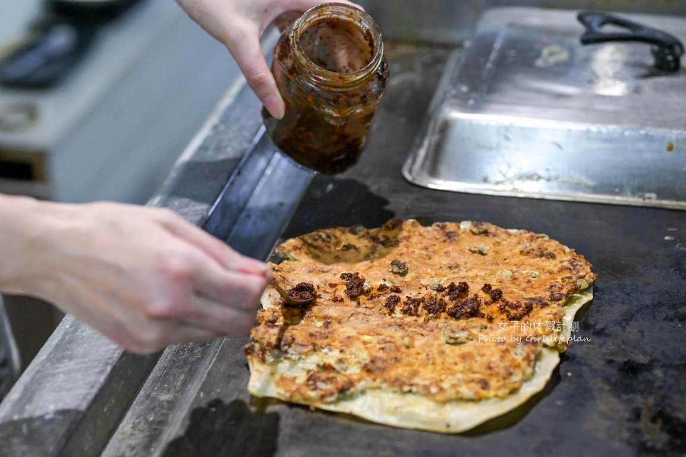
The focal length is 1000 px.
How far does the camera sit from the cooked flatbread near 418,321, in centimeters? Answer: It's 67.6 cm away.
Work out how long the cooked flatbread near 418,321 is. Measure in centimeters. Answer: 23.0 cm, roughly.
